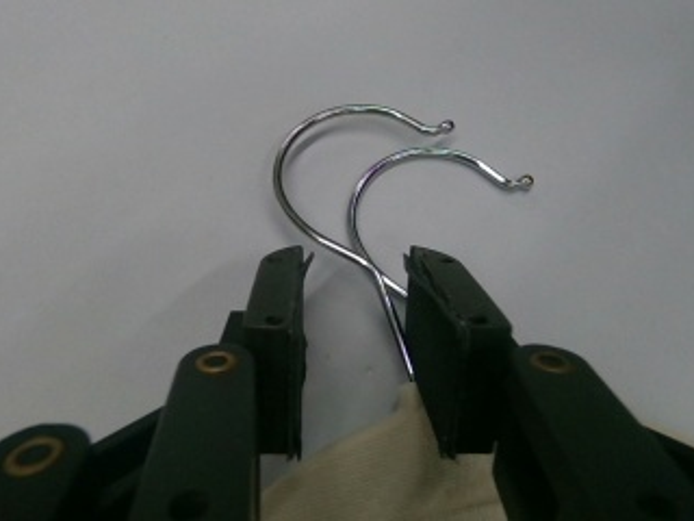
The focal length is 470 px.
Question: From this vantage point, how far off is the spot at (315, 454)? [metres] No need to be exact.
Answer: 0.08 metres

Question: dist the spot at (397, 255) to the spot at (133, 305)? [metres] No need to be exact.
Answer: 0.07 metres

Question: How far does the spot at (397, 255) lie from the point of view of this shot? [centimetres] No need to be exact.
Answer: 12 centimetres

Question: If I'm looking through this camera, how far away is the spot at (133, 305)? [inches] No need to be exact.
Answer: 4 inches

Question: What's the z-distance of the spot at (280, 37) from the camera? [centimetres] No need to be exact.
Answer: 15 centimetres

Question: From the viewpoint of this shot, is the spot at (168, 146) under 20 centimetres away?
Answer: Yes

